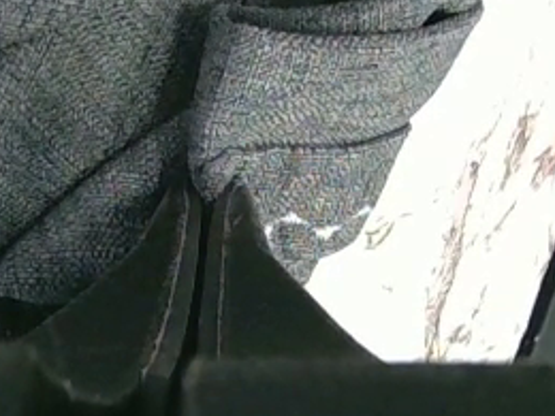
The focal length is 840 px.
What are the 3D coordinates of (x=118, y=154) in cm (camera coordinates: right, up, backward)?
(-2.6, 0.9, -13.8)

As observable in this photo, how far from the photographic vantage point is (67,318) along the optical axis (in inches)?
3.47

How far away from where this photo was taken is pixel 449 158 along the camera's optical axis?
0.245m

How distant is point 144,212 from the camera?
0.455ft

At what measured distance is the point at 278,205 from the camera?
15.6 centimetres

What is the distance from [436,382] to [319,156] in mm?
120

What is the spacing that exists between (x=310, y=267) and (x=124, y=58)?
63 millimetres

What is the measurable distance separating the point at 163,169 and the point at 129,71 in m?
0.018

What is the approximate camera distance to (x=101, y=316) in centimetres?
8.8

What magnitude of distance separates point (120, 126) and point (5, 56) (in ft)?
0.085

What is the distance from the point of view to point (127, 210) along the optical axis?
13.7 centimetres

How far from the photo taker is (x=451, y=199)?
0.253 metres

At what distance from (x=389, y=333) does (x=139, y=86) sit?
134 millimetres

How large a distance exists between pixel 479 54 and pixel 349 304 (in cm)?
8.2

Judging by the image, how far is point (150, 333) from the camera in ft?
0.274

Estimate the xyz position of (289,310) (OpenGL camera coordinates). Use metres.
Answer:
(0.001, -0.011, -0.091)

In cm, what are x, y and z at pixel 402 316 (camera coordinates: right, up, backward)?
(3.6, -3.1, -25.0)

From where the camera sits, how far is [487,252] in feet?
0.928
